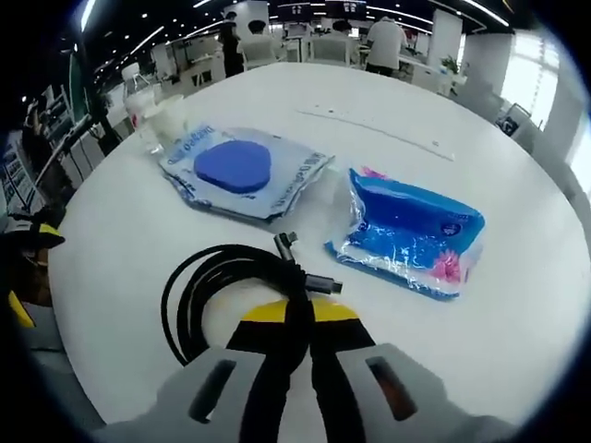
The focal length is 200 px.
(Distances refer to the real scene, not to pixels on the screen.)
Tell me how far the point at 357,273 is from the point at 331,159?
124 millimetres

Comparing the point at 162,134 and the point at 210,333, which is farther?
the point at 162,134

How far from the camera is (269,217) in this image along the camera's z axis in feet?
0.543

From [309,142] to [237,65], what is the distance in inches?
135.32

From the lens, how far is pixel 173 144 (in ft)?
0.776

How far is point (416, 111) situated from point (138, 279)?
0.599 m

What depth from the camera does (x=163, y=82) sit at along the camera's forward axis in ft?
10.347

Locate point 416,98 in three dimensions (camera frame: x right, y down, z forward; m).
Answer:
(0.367, -0.378, 0.441)

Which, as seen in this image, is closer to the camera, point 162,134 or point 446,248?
point 446,248

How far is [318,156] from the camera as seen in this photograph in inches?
8.15

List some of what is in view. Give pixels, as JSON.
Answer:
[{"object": "coiled black cable", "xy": [222, 291]}]

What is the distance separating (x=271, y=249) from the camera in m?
0.159

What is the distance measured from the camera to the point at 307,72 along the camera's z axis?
1.841 ft

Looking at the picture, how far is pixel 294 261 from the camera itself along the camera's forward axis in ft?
0.435

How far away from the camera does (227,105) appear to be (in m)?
0.373

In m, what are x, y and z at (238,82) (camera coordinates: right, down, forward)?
(-0.200, -0.456, 0.514)

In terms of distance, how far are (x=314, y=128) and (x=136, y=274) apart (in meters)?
0.305

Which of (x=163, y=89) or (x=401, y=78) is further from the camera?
(x=163, y=89)
